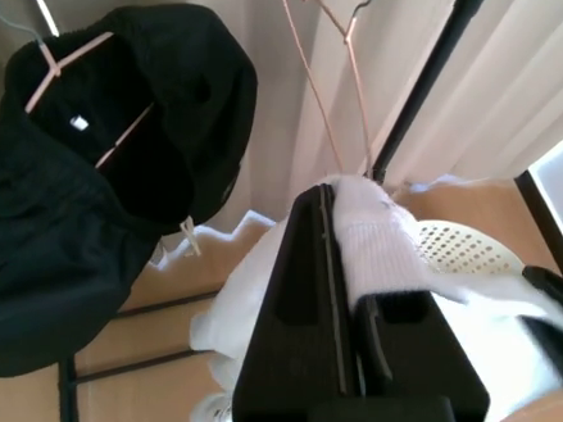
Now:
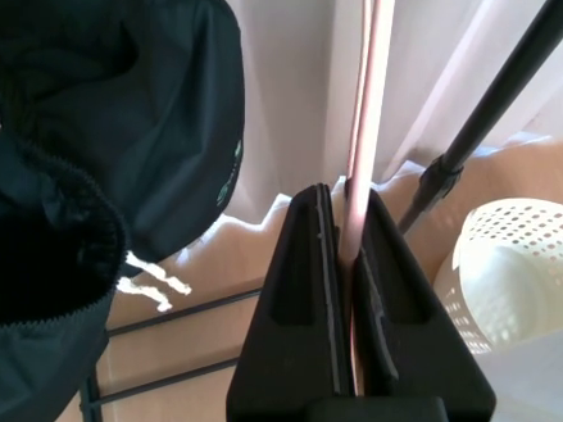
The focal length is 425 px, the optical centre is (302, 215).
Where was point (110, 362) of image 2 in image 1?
[89, 350]
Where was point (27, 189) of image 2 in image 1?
[141, 158]
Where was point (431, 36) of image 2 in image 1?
[376, 94]
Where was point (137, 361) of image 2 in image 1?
[113, 347]
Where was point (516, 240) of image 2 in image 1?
[439, 259]
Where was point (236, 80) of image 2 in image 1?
[248, 110]
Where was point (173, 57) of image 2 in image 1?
[219, 92]
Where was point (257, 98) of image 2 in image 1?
hidden
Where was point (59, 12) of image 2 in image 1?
[179, 65]
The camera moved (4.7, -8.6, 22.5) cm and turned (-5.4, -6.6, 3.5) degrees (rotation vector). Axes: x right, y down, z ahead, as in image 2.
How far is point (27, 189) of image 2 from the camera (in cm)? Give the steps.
Match in image 1: (141, 158)
Lens distortion: small
With the camera's turn undone = (141, 158) rotated by (5.4, 6.6, -3.5) degrees = (189, 128)
Shift in x = 189 - 27 = 162 px
Pixels from centre = 189 - 302 = -113 px
Depth = (focal length × move right - pixels from centre × move ahead) / shift = (425 × 4.7 - (-113) × 22.5) / 162 = (1997.5 - (-2542.5)) / 162 = 4540 / 162 = 28.0 cm
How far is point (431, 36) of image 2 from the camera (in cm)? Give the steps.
Match in image 1: (376, 94)
Lens distortion: small
With the camera's turn undone = (376, 94) rotated by (5.4, 6.6, -3.5) degrees = (422, 39)
Shift in x = 422 - 431 = -9 px, too small to triangulate
Estimated depth ≈ 69.0 cm
